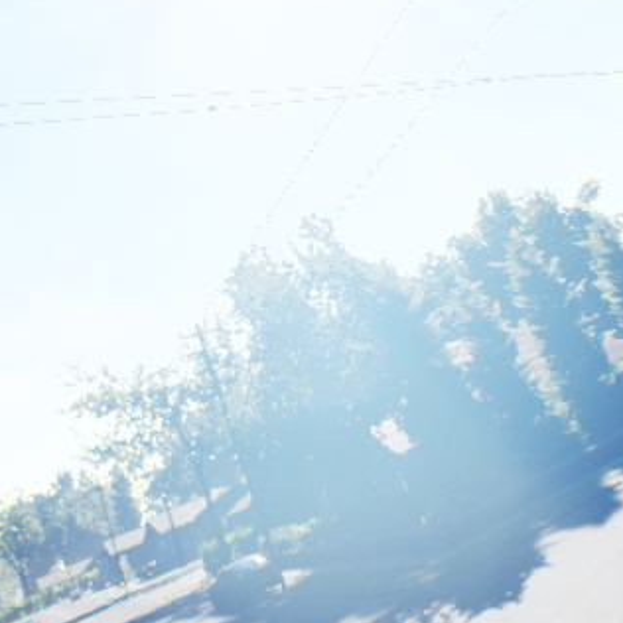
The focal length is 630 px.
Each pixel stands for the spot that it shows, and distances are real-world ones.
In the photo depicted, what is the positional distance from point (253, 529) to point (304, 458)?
2704 cm

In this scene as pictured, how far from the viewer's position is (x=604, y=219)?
3353 centimetres

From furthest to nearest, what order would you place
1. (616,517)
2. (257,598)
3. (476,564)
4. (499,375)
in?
(257,598)
(499,375)
(476,564)
(616,517)

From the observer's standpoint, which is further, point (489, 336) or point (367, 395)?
point (367, 395)

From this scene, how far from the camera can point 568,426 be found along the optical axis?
2648 cm

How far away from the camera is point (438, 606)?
51.4 feet

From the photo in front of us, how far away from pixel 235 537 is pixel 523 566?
37.7 meters

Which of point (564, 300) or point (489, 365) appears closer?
point (489, 365)

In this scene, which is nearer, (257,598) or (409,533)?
(409,533)

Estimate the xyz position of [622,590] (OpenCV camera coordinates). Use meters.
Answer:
(5.59, 4.94, 11.77)

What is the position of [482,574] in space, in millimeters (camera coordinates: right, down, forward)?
(4408, 6685, 16864)

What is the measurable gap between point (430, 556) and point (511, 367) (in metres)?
9.27

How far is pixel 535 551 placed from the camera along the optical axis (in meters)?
17.1

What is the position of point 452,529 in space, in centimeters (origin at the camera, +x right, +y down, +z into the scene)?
(479, 726, 2204)

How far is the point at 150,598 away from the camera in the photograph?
50591 millimetres

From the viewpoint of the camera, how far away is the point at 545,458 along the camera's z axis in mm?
26723

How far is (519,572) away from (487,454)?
28.1 feet

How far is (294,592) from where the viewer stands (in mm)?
25530

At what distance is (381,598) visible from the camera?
1893 centimetres

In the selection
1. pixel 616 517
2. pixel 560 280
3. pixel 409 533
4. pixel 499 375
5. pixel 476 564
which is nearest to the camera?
pixel 616 517

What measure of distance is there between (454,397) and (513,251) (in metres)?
10.2

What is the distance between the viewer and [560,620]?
11.6 meters

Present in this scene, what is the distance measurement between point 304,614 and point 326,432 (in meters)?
7.79
